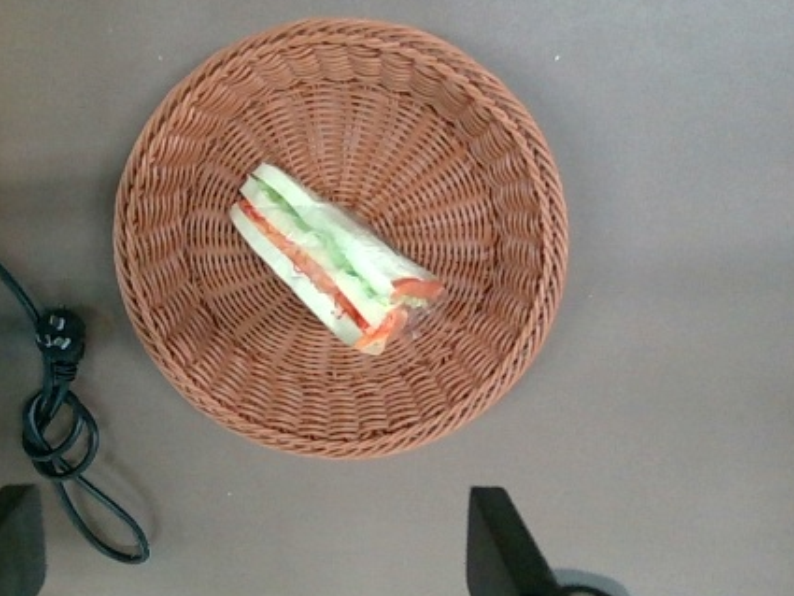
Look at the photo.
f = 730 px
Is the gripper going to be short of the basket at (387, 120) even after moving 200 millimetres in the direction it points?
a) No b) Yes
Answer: b
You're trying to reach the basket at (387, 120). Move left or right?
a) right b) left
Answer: a
